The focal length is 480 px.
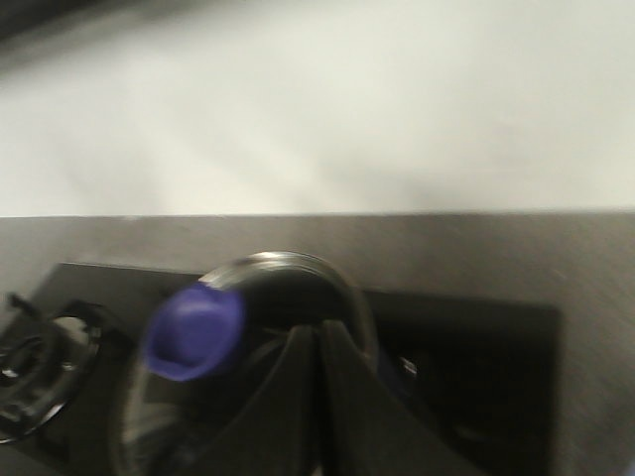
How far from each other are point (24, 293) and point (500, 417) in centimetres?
73.5

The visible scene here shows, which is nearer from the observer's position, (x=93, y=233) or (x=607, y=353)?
(x=607, y=353)

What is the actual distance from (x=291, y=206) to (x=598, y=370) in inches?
14.32

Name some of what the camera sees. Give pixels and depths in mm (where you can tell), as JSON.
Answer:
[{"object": "glass lid", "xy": [248, 347]}, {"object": "blue knob", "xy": [194, 332], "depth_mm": 270}]

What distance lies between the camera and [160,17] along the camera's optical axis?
441mm

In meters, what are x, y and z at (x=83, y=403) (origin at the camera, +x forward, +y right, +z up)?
(0.549, -0.266, -0.196)

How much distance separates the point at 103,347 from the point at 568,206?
54.4cm

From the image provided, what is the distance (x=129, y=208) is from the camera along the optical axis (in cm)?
73.9

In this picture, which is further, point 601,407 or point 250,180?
point 250,180

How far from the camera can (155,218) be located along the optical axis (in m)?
0.760

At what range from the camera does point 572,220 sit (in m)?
0.442

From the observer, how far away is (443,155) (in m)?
0.459

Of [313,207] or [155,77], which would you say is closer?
[155,77]

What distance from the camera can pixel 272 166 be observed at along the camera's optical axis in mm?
547

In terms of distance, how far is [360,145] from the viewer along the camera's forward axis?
48.2 centimetres

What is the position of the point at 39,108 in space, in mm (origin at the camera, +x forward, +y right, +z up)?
(605, -349, 147)

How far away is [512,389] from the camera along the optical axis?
36.0cm

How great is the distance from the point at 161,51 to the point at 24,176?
1.402ft
